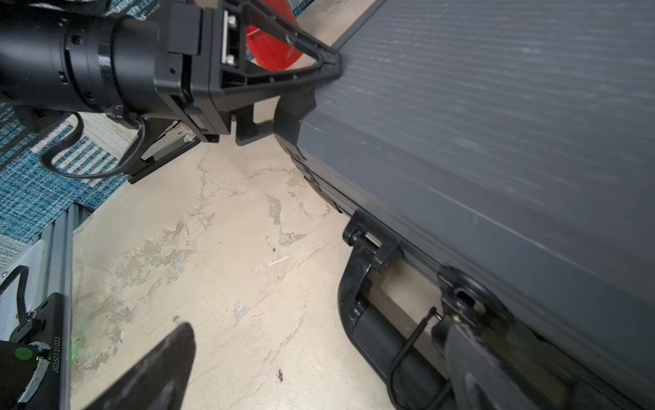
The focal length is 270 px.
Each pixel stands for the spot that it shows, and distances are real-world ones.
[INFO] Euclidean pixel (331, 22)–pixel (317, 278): 433 mm
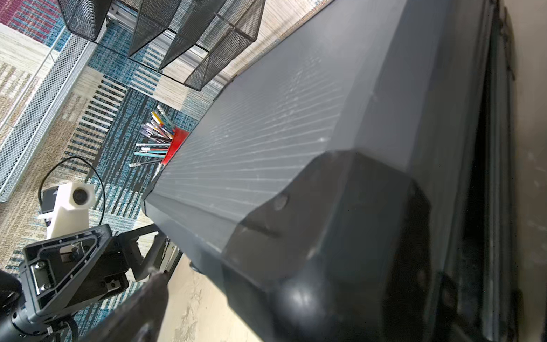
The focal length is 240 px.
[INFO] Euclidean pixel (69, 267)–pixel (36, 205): 479 mm
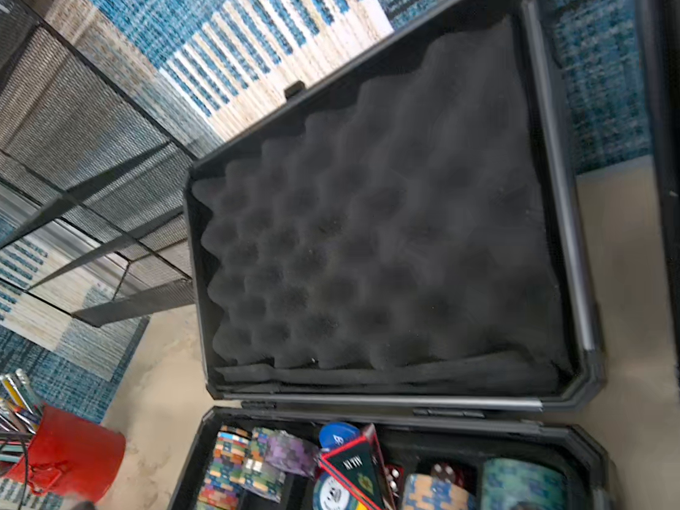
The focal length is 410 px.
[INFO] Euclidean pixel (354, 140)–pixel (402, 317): 124 mm
